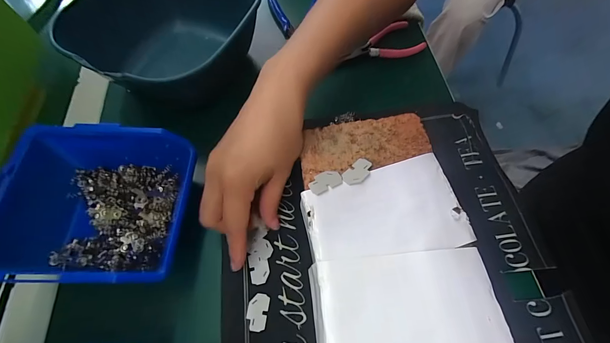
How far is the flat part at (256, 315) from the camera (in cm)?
22.2
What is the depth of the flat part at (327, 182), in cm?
22.0
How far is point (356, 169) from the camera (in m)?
0.222
